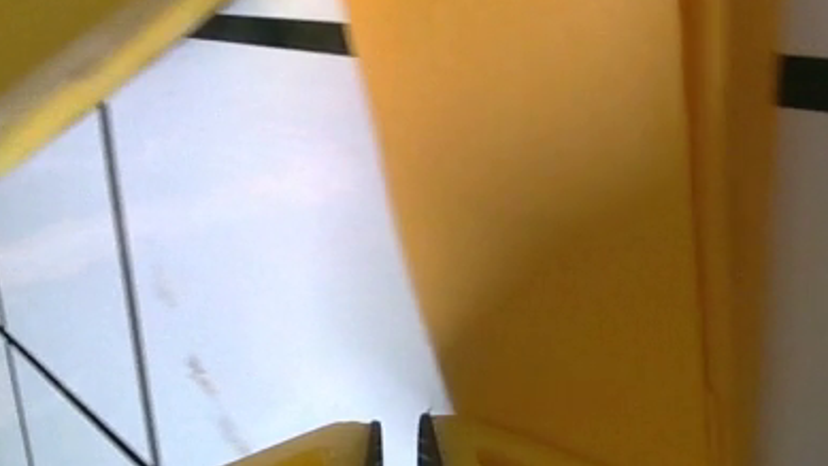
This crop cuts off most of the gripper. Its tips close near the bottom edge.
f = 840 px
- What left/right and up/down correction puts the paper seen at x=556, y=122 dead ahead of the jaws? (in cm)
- Right by 1.3 centimeters, up by 4.1 centimeters
